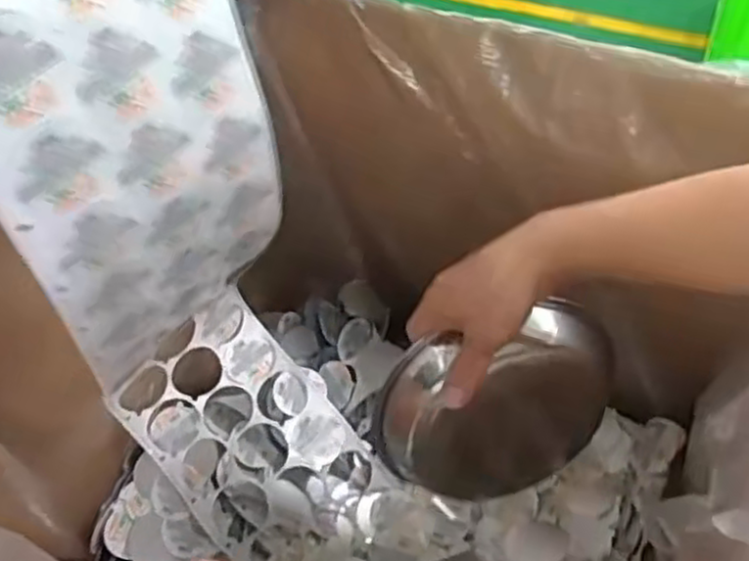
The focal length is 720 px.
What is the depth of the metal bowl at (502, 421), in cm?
57.3
